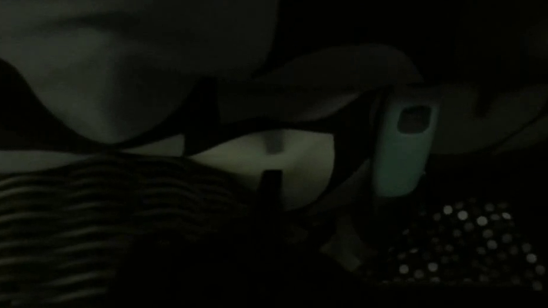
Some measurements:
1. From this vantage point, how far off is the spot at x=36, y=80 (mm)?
It's 139 millimeters away.
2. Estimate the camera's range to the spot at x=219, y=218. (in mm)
The camera is 194 millimeters from the spot at x=219, y=218.
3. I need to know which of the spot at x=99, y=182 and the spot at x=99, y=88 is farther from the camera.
The spot at x=99, y=182 is further.
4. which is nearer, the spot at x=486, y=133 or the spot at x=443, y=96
The spot at x=443, y=96.
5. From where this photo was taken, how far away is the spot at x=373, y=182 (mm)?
The spot at x=373, y=182 sits about 222 millimeters away.
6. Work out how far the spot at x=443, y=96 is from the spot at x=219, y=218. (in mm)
About 109 millimeters, straight-line.
